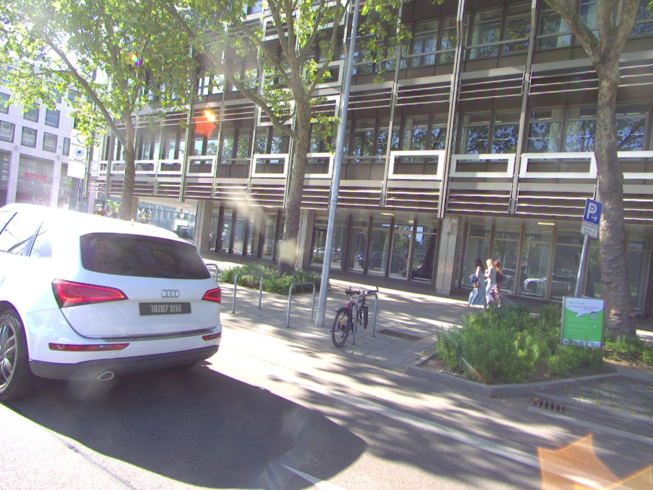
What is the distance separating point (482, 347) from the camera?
20.8 feet

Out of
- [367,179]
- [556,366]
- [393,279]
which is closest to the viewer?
[556,366]

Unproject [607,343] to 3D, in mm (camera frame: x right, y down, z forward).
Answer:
(5638, 1904, 7891)

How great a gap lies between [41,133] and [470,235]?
208 feet

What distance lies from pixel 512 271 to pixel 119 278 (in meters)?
21.1

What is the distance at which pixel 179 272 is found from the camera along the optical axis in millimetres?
4010

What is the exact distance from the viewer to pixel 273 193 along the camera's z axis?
2102 cm

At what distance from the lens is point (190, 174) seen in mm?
24464

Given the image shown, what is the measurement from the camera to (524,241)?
17.6 meters

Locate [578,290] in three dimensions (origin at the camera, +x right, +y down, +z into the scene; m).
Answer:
(10.49, 1.80, 16.43)

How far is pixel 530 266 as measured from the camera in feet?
67.6

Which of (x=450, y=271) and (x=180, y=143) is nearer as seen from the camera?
(x=450, y=271)

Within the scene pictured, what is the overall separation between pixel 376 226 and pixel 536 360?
19665 mm

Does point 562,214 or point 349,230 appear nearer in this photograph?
point 562,214

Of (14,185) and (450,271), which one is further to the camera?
(14,185)

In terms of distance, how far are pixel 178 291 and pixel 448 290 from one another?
47.0 ft

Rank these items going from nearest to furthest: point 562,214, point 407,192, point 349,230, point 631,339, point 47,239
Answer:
1. point 47,239
2. point 631,339
3. point 562,214
4. point 407,192
5. point 349,230

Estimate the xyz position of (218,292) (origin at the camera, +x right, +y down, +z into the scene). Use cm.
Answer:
(-114, 49, 428)

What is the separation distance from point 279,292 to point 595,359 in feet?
27.4

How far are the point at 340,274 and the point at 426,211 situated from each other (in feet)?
19.4

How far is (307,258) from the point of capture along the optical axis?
67.8ft

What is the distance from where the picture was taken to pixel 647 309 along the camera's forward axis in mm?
15097

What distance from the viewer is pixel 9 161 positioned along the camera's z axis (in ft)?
193
